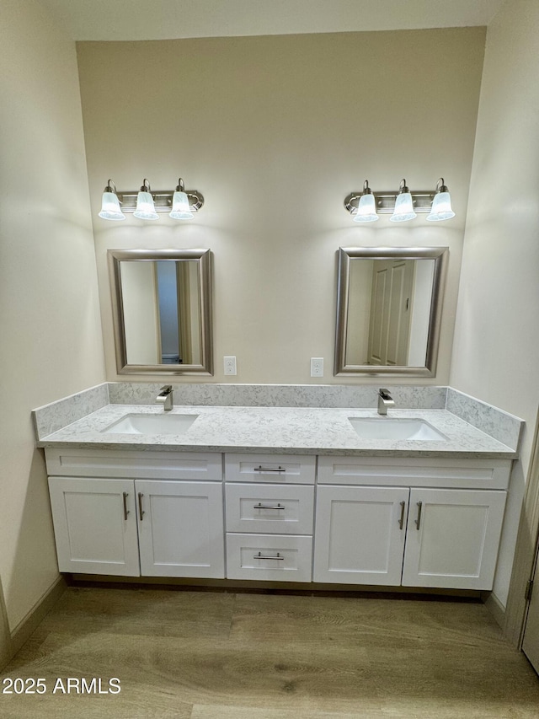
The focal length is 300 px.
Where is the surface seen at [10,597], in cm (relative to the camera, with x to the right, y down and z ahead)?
(-109, 100, 126)

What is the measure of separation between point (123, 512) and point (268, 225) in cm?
169

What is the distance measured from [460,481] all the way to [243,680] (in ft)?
4.00

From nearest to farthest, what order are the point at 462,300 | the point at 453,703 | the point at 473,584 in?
the point at 453,703 < the point at 473,584 < the point at 462,300

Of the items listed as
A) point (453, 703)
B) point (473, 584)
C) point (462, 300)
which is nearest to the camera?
point (453, 703)

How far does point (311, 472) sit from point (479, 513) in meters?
0.80

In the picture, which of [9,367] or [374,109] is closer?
[9,367]

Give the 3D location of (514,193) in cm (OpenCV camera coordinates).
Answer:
(109, -74, 135)

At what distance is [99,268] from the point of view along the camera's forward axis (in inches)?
71.2

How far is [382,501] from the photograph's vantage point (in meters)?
1.41

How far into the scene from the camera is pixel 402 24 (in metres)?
1.50

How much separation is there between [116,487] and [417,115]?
245cm

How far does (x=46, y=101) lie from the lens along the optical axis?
1.41 m

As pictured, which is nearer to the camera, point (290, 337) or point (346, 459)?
point (346, 459)

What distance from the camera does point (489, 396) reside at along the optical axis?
1.49m

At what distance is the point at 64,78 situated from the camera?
153 centimetres

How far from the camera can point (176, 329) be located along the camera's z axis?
72.0 inches

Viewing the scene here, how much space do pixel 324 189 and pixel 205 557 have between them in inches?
80.2

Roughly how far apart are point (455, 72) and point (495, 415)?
5.76ft

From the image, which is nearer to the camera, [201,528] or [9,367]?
[9,367]

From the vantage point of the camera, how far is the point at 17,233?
1265 mm

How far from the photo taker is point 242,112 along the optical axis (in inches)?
64.5

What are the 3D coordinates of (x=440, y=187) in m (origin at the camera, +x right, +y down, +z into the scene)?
(0.85, -0.86, 1.51)
